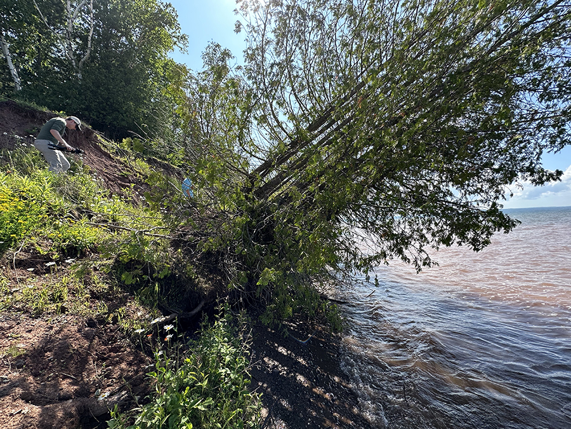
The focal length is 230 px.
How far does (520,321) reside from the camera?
5.31 m

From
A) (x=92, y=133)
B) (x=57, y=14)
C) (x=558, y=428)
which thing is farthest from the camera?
(x=57, y=14)

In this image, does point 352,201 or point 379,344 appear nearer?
point 352,201

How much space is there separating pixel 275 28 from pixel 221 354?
14.9 feet

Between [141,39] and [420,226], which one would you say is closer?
[420,226]

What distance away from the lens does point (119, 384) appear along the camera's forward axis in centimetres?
218

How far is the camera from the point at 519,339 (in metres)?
4.62

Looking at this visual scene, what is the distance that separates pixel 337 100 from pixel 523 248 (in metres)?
16.1

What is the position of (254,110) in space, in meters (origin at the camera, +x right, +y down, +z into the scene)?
(-0.50, -1.70, 3.75)

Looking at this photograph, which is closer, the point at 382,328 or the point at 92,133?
the point at 382,328

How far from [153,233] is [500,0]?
5.10m

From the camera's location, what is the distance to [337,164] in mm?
2879

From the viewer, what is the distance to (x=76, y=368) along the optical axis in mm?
2125

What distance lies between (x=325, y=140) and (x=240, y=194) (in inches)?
62.5

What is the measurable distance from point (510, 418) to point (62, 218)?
6.75 metres

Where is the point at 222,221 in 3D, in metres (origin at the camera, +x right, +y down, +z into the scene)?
(-1.01, 0.11, 3.64)

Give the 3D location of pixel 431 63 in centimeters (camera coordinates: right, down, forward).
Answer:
(170, -177, 267)

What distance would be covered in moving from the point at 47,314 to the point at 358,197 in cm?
392

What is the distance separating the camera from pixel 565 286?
23.2ft

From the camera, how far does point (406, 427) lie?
2625 mm

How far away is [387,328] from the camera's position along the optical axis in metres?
4.71

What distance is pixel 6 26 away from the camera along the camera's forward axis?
1079cm

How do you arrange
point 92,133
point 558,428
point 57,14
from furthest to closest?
point 57,14 → point 92,133 → point 558,428
